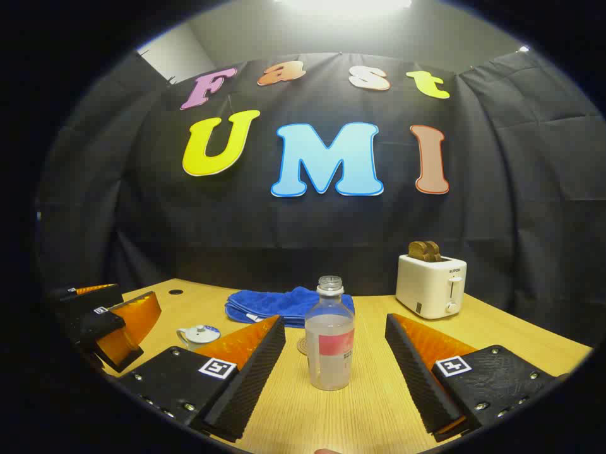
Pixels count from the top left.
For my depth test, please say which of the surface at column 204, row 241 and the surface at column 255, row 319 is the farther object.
The surface at column 204, row 241.

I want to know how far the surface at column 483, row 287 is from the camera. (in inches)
20.5 in.

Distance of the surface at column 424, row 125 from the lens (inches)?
23.1 in.

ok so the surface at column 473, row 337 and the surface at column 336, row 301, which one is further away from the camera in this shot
The surface at column 473, row 337.

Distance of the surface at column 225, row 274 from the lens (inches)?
28.0 in.

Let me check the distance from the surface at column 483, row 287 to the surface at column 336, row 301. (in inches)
29.4 in.

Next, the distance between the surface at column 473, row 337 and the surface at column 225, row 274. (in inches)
31.4 in.

